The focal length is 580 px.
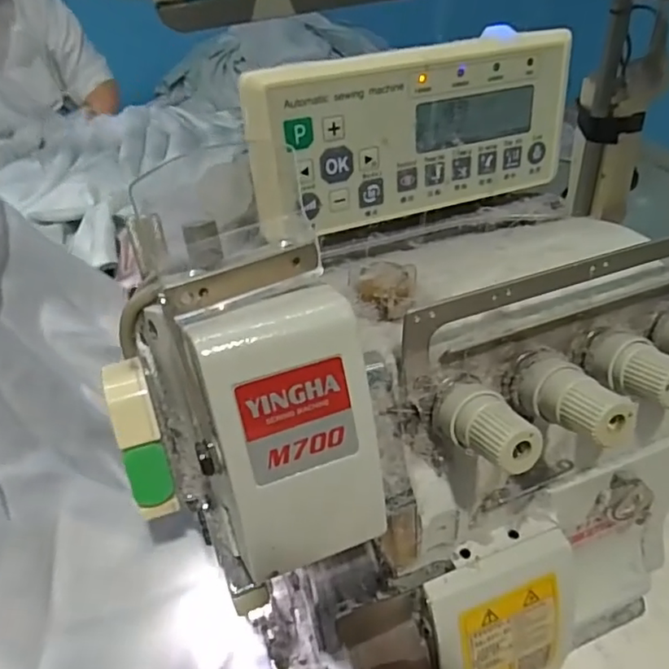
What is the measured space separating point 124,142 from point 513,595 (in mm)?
925

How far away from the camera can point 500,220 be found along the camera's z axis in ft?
0.937

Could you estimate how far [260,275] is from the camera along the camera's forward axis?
178 millimetres

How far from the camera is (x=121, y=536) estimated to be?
0.748 ft

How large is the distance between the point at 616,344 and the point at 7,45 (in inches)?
52.79

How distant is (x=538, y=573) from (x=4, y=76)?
1.248 meters

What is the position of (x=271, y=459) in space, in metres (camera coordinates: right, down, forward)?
(-0.018, 0.036, 0.169)

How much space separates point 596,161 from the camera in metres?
0.570

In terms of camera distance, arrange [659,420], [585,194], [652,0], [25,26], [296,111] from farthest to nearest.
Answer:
[25,26] → [585,194] → [652,0] → [659,420] → [296,111]

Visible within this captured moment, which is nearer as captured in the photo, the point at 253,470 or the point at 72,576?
the point at 253,470

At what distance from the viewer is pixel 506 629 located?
0.258m

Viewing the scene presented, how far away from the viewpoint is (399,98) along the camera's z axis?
24.1 centimetres

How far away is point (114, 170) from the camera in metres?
0.904

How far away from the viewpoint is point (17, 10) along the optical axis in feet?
3.886

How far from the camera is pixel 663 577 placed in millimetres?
357

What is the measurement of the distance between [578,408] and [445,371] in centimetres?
4.5

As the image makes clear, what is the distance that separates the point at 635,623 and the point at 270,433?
0.291m

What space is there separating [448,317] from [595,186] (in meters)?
0.467

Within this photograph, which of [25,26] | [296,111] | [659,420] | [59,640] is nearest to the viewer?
[59,640]

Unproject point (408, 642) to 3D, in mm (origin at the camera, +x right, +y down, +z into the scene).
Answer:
(33, 135, 254)

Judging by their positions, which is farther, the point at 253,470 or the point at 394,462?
the point at 394,462

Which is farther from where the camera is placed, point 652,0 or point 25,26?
point 25,26

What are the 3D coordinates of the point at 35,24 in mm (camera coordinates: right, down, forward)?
(-615, -638, 1196)
